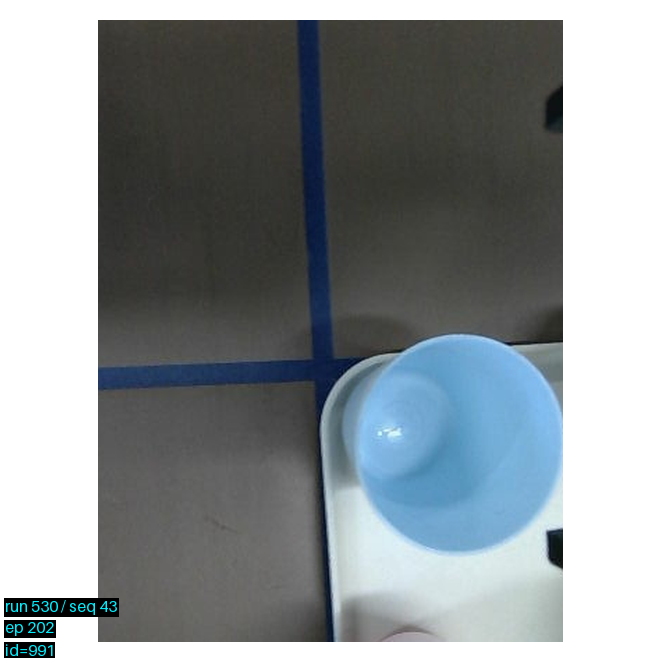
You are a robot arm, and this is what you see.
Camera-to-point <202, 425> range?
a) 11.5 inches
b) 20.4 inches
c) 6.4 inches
a
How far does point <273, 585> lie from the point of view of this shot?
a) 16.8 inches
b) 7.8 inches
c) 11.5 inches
c
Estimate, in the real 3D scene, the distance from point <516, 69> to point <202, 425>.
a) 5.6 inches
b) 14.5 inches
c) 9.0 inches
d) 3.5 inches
c
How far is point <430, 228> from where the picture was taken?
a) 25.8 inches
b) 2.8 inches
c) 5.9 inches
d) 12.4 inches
d
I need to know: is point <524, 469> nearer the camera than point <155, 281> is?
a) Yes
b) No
a
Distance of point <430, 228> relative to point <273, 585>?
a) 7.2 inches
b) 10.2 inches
a
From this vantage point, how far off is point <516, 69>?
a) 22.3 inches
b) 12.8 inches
b
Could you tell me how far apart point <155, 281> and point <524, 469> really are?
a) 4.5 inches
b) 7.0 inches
b
